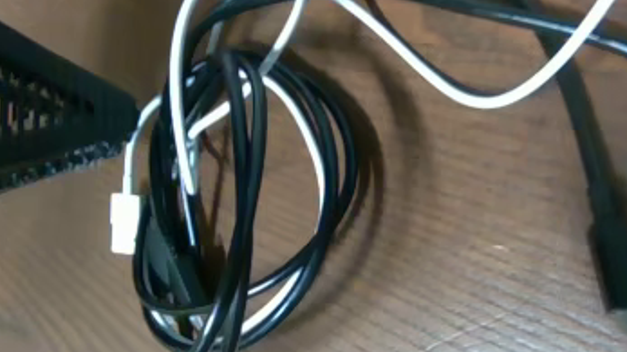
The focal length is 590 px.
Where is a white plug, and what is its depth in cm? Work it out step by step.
Pixel: (127, 203)
Edges: (125, 194), (125, 253)
Size in the image = 253 − 194 = 59 px
Physical size ≈ 2.6 cm
Depth = focal length × physical size ÷ size in the image = 590 × 2.6 ÷ 59 = 26.0 cm
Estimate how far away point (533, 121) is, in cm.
15.9
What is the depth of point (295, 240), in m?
0.206
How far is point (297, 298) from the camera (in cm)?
18.9
